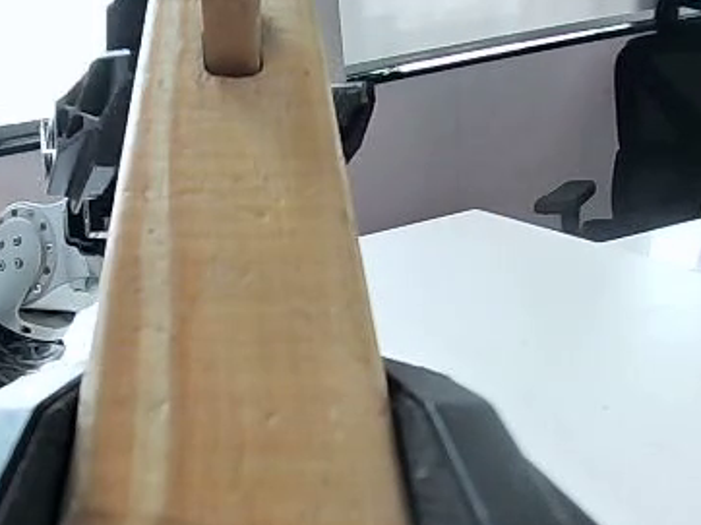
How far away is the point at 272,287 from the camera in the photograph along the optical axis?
3.34 inches

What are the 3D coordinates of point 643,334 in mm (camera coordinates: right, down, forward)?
(272, 71, 600)

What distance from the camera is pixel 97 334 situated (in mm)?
79

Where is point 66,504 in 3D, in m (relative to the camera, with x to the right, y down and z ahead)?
(-0.034, 0.029, 0.064)

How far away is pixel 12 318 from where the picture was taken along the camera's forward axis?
1.034 ft

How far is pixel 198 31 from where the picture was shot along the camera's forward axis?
117mm

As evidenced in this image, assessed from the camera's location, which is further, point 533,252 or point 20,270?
point 533,252

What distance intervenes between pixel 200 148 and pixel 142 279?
2.7 centimetres

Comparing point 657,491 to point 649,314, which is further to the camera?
point 649,314

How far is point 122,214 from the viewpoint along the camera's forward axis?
0.091 m

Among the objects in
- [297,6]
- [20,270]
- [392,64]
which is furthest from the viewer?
[392,64]

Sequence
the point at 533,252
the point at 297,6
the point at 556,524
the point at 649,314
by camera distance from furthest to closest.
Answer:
the point at 533,252 > the point at 649,314 > the point at 297,6 > the point at 556,524

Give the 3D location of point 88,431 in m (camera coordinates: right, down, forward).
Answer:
(-0.033, 0.021, 0.069)

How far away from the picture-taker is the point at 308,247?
9.0 centimetres

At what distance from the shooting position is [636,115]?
159.3cm

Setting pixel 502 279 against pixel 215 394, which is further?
pixel 502 279

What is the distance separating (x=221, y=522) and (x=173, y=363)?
2.2cm

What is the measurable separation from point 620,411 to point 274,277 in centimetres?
47.3

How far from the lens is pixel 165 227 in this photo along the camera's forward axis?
8.9 cm

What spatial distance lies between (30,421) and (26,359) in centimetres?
33.0

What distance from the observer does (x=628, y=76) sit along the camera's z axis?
1607 mm

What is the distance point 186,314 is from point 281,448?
0.078ft
